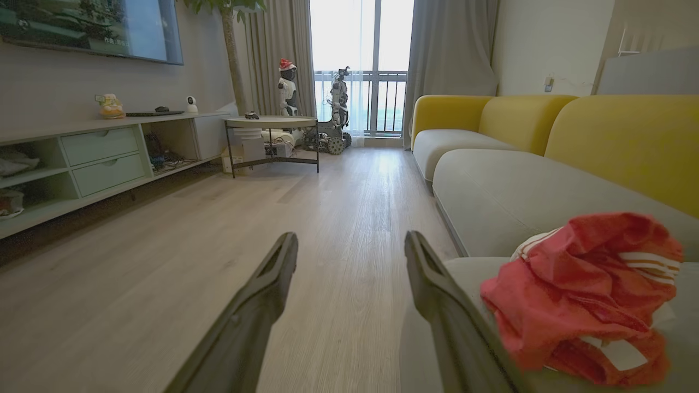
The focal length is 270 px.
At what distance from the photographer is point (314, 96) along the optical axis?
11.952ft

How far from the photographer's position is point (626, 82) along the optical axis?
1.371m

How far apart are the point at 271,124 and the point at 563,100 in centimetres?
198.8

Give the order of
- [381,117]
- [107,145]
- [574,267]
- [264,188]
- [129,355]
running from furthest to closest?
[381,117] → [264,188] → [107,145] → [129,355] → [574,267]

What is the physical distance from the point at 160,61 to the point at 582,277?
278.9 centimetres

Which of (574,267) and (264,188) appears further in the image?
(264,188)

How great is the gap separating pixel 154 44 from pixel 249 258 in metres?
2.027

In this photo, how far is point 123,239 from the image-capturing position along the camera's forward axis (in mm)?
1303

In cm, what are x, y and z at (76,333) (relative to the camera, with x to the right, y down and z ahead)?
(-79.7, 40.4, 76.1)

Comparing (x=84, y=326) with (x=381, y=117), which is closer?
(x=84, y=326)

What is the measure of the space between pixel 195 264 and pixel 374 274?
728 mm

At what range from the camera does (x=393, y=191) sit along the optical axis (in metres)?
1.983

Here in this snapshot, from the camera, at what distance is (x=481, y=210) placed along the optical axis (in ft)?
2.916

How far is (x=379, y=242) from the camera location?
4.198ft

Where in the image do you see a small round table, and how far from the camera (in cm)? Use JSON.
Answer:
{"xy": [271, 122], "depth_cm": 217.9}

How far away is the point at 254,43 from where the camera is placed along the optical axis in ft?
11.235

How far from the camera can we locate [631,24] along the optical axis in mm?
1482

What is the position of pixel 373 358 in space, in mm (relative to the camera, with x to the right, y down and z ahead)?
(67, 424, 698)
